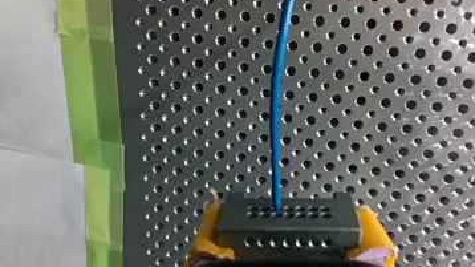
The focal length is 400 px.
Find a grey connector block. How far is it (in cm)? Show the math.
Position in the image: (307, 233)
Edges: (218, 226), (358, 226)
Size in pixels = 358 - 218 = 140 px
Real size: about 4.1 cm
Distance from the camera = focal length * real size / size in pixels = 400 * 4.1 / 140 = 11.7 cm
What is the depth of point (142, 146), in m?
0.371
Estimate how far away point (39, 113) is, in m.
0.376
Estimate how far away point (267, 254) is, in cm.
11.8
